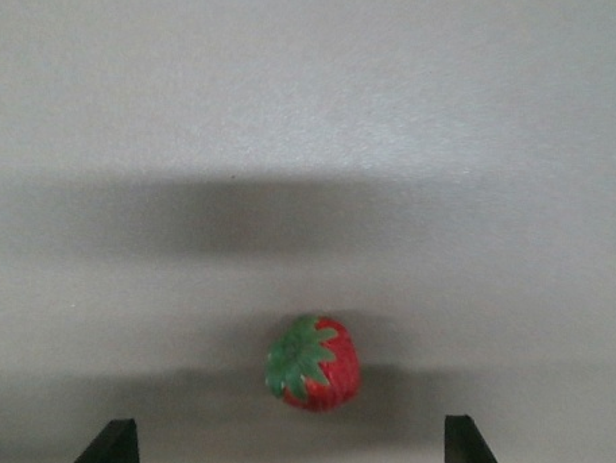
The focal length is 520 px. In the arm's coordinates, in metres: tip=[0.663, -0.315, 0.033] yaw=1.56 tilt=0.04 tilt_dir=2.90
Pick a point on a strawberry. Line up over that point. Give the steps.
Strawberry: pixel (313, 366)
Where the gripper would land: (294, 408)
Gap right in the image: about 0.007 m
Gap up in the image: about 0.015 m
Image right, in the arm's axes = (cos(yaw), sin(yaw)) = (cos(1.56), sin(1.56)) = (0.011, 1.000)
Image up, in the arm's axes = (-sin(yaw), cos(yaw)) = (-1.000, 0.011)
Move = gap right * image right + gap up * image up = 0.007 * (0.011, 1.000) + 0.015 * (-1.000, 0.011) = (-0.015, 0.007) m
New position = tip + move = (0.663, -0.315) + (-0.015, 0.007) = (0.648, -0.308) m
Distance to move = sqrt((-0.015)^2 + 0.007^2) = 0.017 m
Lined up before the move (within 0.02 m)? 0.017 < 0.02, so yes
